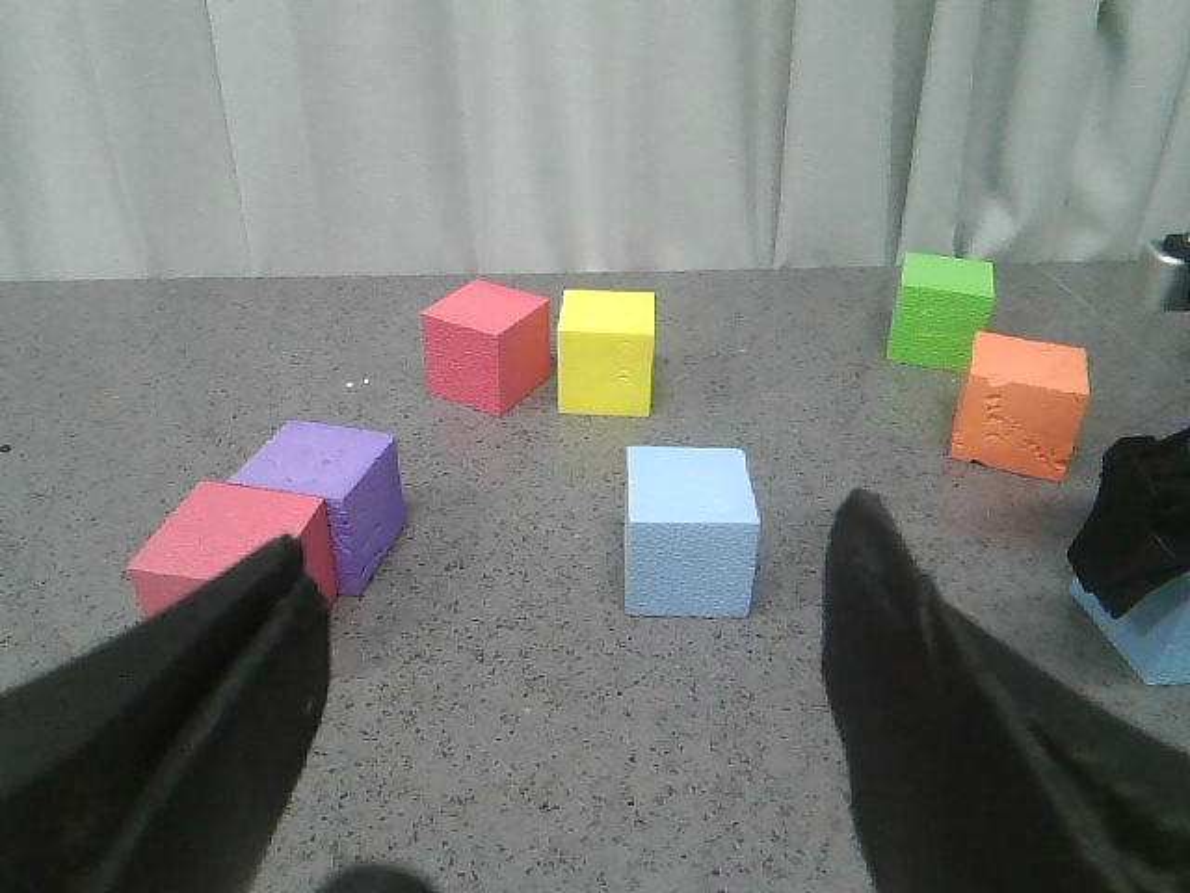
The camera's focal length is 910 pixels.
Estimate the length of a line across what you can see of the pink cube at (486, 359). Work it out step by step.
Actual size ≈ 9.0 cm
Edge pixels: (486, 281), (486, 410)
Size in the image = 410 - 281 = 129 px
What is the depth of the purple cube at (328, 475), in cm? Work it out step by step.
Actual size ≈ 8.1 cm
Edge pixels: (281, 428), (394, 542)
Size in the image = √((394 - 281)² + (542 - 428)²) = 161 px
Depth = focal length × actual size / size in the image = 910 × 8.1 / 161 = 45.8 cm
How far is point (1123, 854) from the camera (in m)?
0.066
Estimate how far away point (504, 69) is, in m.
0.695
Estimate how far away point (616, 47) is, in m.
0.689
